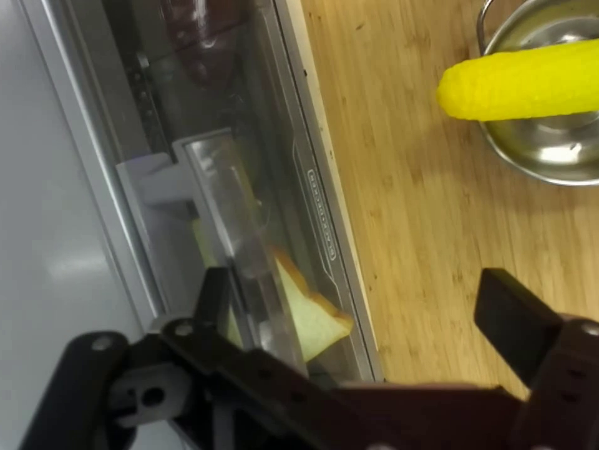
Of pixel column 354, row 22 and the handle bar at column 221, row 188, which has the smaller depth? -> the handle bar at column 221, row 188
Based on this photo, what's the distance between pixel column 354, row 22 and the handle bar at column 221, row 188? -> 263mm
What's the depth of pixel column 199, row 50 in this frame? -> 330mm
